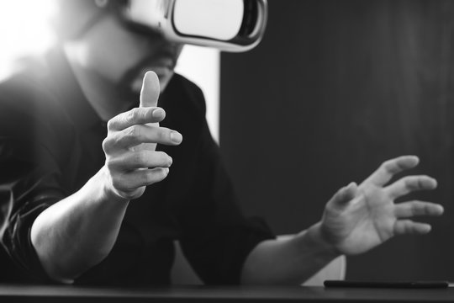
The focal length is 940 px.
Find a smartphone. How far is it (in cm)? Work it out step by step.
Location: (386, 284)
Edge pixels: (324, 283), (448, 284)
Apparent size = √((448 - 324)² + (284 - 283)²) = 124 px
Physical size ≈ 14.5 cm
Distance = focal length · physical size / apparent size = 940 · 14.5 / 124 = 109.9 cm
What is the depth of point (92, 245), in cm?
121.4
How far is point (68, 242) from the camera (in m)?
1.219
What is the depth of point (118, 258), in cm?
154.9
